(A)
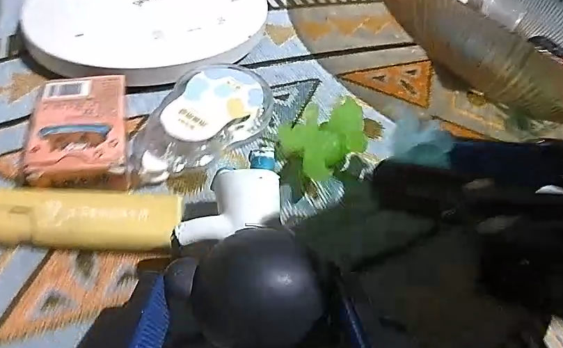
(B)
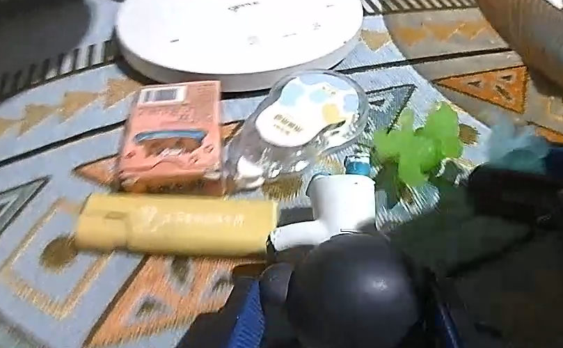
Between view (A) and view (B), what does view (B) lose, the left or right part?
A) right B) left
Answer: A
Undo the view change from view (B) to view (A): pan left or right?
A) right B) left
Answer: B
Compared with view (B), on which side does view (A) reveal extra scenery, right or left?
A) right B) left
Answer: A
